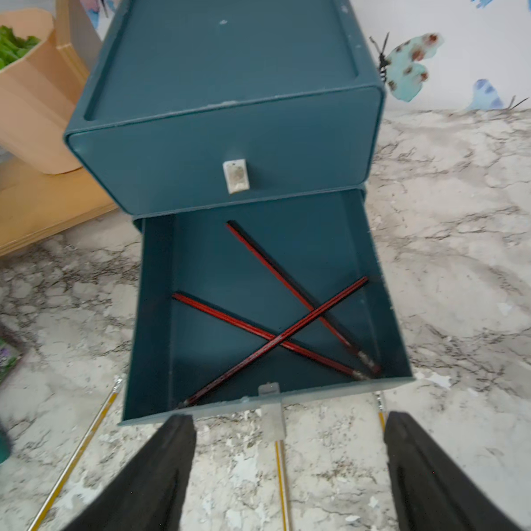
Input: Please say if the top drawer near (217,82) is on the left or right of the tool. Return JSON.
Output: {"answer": "left"}
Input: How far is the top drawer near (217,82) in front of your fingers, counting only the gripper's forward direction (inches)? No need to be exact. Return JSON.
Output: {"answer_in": 6}
